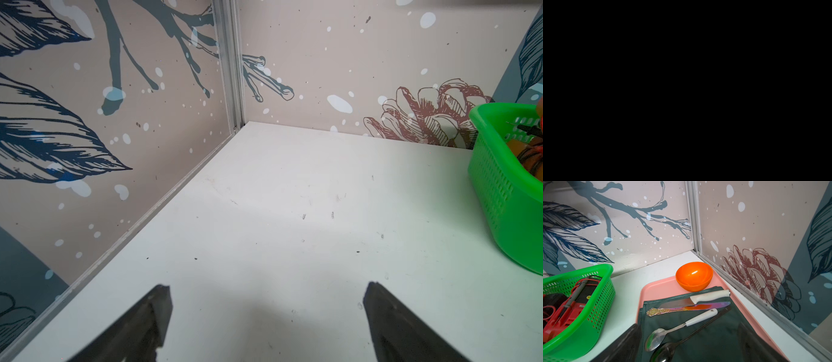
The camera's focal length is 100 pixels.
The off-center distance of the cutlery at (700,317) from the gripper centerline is 2.9 cm right.
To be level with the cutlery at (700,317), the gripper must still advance 10.6 cm.
